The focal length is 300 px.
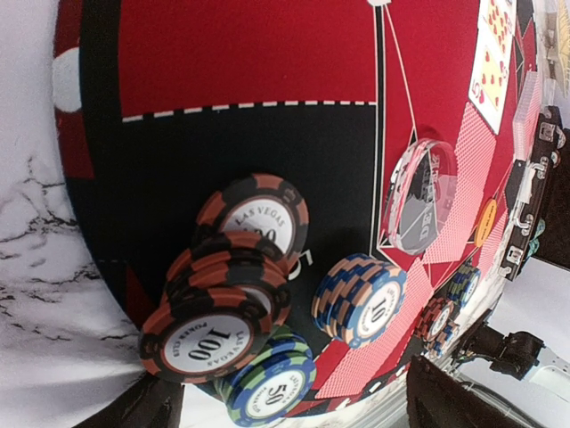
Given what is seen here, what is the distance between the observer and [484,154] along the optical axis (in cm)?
19.6

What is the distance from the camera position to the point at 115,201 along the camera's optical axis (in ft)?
0.21

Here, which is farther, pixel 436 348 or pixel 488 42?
pixel 436 348

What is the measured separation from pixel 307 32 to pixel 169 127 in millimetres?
50

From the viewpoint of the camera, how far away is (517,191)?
328 millimetres

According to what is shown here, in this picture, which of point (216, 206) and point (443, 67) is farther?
point (443, 67)

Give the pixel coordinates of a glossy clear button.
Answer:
(419, 196)

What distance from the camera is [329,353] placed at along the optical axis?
14.8 cm

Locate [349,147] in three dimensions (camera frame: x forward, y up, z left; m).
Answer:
(0.105, 0.026, -0.021)

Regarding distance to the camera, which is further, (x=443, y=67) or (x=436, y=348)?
(x=436, y=348)

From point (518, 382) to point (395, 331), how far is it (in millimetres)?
738

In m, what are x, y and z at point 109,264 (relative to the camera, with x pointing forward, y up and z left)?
(0.067, -0.011, 0.047)

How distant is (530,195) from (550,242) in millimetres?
252

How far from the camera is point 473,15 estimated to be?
0.13 m

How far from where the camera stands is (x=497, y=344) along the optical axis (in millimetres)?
454

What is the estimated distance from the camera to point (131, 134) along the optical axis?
0.201 ft

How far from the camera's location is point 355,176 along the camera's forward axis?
112 millimetres
